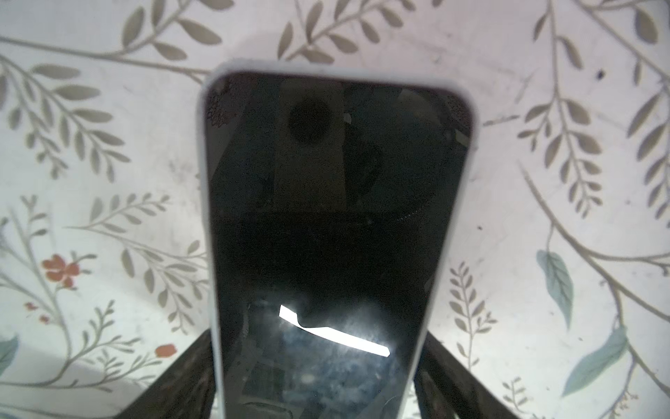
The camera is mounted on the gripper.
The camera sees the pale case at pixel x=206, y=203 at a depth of 75 millimeters.
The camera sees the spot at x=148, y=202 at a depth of 76 millimeters.
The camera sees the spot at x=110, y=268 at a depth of 85 millimeters.
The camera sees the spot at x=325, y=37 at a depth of 61 millimeters.
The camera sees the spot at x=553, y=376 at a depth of 100 millimeters.
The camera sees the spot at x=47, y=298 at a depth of 89 millimeters.
